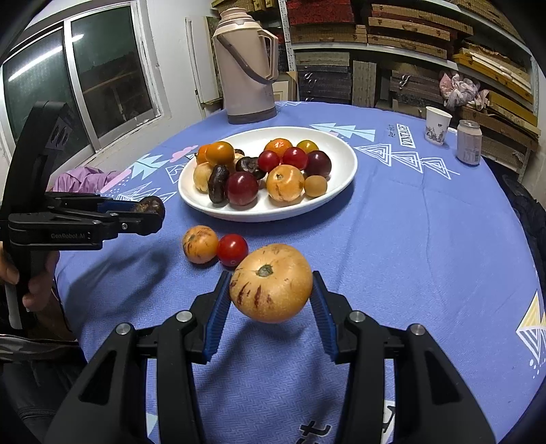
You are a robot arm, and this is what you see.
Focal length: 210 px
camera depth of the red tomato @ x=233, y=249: 7.3 inches.
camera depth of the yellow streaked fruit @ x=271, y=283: 3.9 inches.
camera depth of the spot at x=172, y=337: 2.4 inches.
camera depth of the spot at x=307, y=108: 23.3 inches.
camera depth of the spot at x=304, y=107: 23.7 inches.
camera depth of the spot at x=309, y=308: 6.2 inches.
